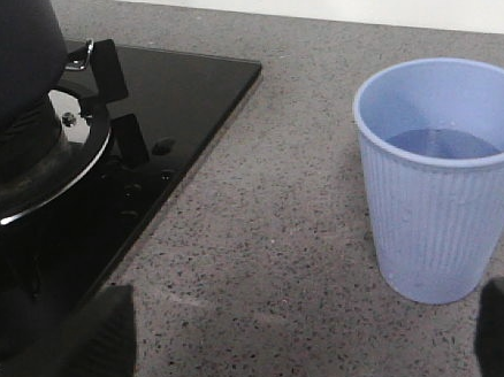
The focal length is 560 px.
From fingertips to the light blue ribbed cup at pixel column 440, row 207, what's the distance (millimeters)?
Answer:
129 mm
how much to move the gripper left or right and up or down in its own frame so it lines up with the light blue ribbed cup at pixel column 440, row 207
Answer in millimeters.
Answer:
right: 54 mm; down: 26 mm
